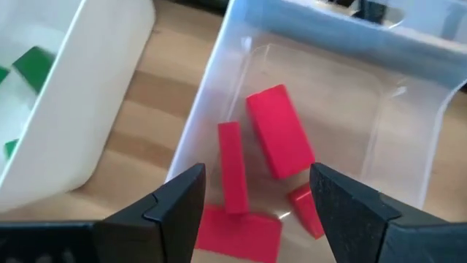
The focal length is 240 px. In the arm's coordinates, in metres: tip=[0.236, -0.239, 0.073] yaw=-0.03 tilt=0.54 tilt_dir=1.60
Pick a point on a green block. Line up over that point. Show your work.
Green block: at (33, 65)
Where the gripper would land: (254, 173)
Error right in the image ≈ -0.174 m
Error up in the image ≈ 0.081 m
Image right, in the arm's axes = (cos(yaw), sin(yaw)) = (cos(-0.03), sin(-0.03)) = (1.000, -0.030)
Image up, in the arm's axes = (-sin(yaw), cos(yaw)) = (0.030, 1.000)
Move = error right × image right + error up × image up = -0.174 × (1.000, -0.030) + 0.081 × (0.030, 1.000) = (-0.172, 0.086) m
Goal = tip + move = (0.236, -0.239) + (-0.172, 0.086) = (0.064, -0.153) m
Distance to move = √((-0.172)² + 0.086²) = 0.192 m
Lined up already (within 0.02 m)? 0.192 ≥ 0.02, so no
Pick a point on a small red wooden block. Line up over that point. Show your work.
Small red wooden block: at (232, 164)
Where the gripper would land: (254, 173)
Error right in the image ≈ -0.017 m
Error up in the image ≈ 0.005 m
Image right, in the arm's axes = (cos(yaw), sin(yaw)) = (cos(-0.03), sin(-0.03)) = (1.000, -0.030)
Image up, in the arm's axes = (-sin(yaw), cos(yaw)) = (0.030, 1.000)
Move = error right × image right + error up × image up = -0.017 × (1.000, -0.030) + 0.005 × (0.030, 1.000) = (-0.017, 0.006) m
Goal = tip + move = (0.236, -0.239) + (-0.017, 0.006) = (0.219, -0.233) m
Distance to move = √((-0.017)² + 0.006²) = 0.018 m
Lined up already (within 0.02 m)? 0.018 < 0.02, so yes
